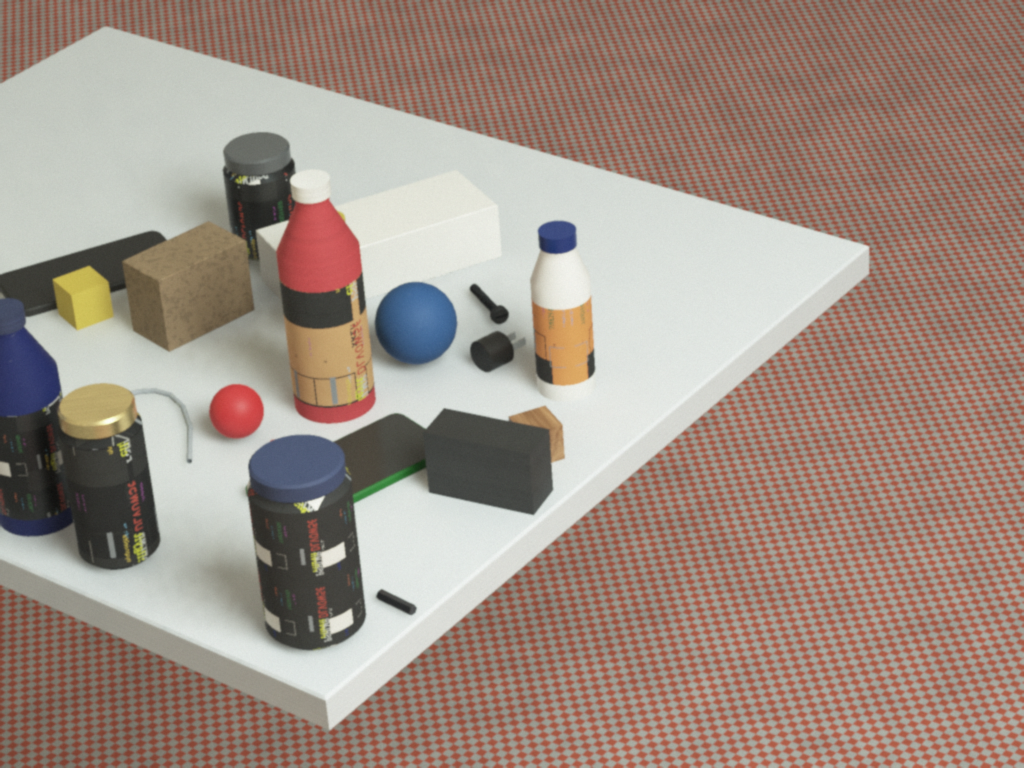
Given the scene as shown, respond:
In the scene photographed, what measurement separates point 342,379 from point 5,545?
0.291m

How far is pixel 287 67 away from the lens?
4431mm

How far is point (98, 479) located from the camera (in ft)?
6.763

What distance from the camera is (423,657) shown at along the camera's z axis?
315.3 centimetres

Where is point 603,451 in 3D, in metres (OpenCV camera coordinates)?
(0.070, 0.052, 2.203)

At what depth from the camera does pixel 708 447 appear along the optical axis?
346.8cm

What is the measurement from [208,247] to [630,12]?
88.26 inches

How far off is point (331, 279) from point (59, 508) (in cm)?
26.8

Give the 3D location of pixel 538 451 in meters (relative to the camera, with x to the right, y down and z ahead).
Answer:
(0.020, 0.050, 2.122)

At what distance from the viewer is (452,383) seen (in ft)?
7.545

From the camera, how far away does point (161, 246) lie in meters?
2.379

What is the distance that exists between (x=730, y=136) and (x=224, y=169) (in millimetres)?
1782

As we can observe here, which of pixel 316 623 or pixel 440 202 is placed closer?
pixel 316 623

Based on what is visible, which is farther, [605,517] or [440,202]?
[605,517]

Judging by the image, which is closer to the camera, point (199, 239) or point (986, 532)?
point (199, 239)

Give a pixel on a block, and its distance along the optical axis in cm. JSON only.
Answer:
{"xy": [488, 461], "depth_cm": 212.8}

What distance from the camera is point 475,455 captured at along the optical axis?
6.991 feet

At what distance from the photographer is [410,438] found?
222.1 centimetres
